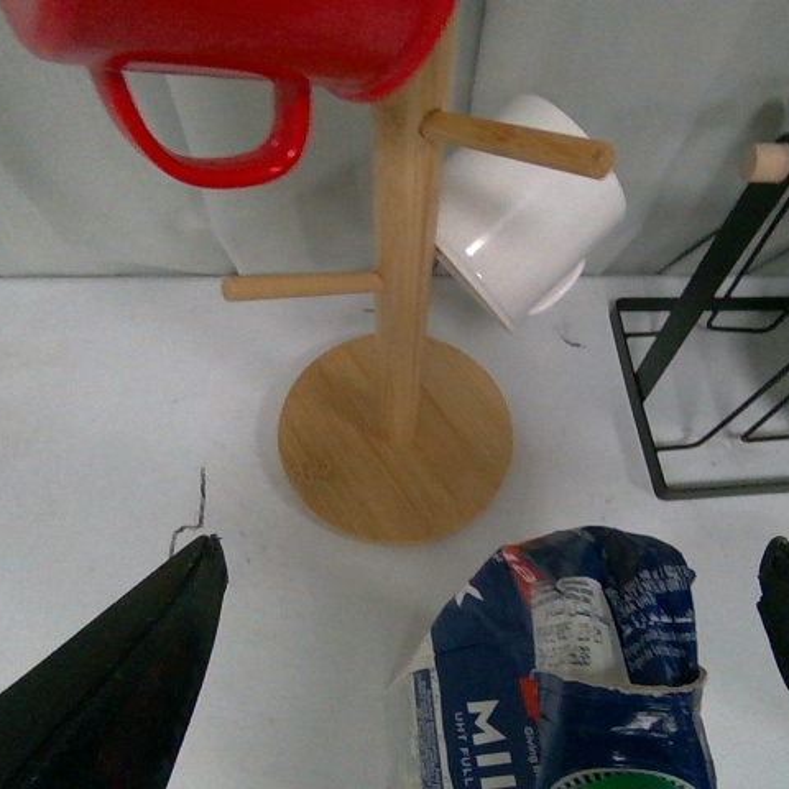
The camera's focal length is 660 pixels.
Does the TCP fall short of the cup at column 357, row 48 after 3 centimetres along its heading? (Y/N)
Y.
sideways and vertical correction to aim the gripper at the cup at column 357, row 48?
Left: 2 centimetres / up: 7 centimetres.
